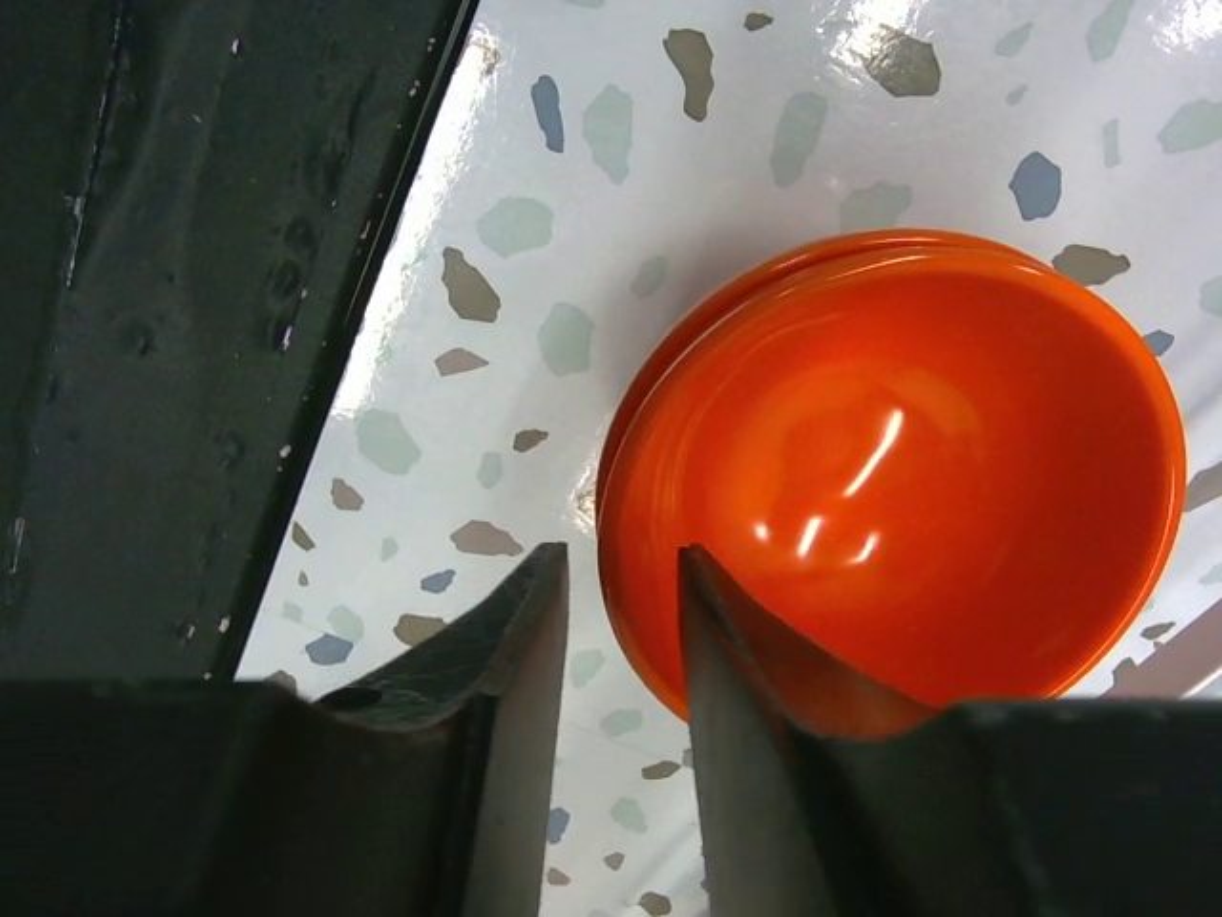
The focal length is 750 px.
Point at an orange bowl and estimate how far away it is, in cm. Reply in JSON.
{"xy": [898, 478], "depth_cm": 17.1}
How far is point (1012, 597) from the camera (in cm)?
16.7
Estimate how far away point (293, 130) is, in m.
0.170
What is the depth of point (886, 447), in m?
0.169
